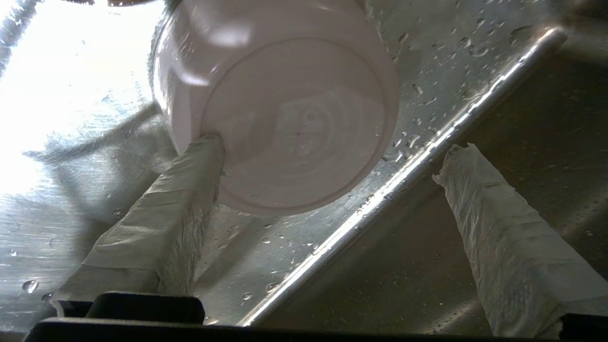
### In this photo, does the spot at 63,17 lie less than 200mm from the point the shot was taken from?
yes

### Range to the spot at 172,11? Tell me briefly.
130mm from the camera.

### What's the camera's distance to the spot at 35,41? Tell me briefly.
Looks like 119mm.

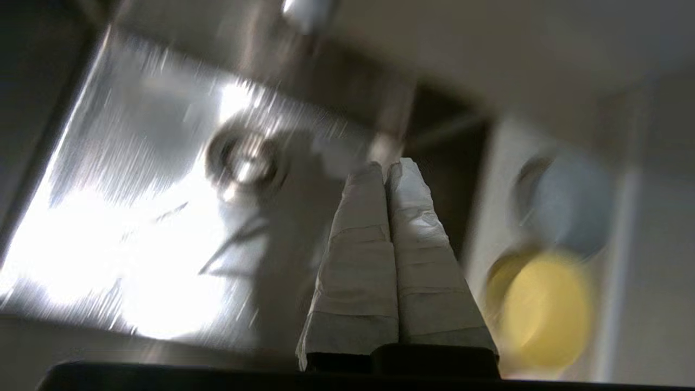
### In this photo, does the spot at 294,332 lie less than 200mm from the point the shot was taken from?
no

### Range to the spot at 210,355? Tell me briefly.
482mm from the camera.

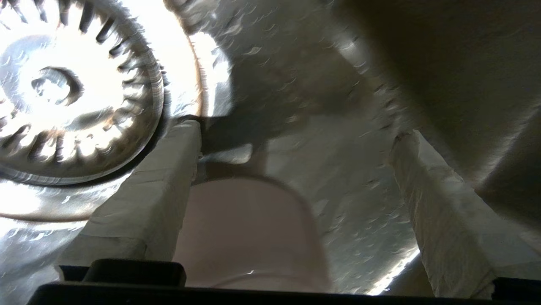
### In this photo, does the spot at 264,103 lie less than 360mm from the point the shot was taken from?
yes

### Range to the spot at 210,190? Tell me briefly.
150mm from the camera.

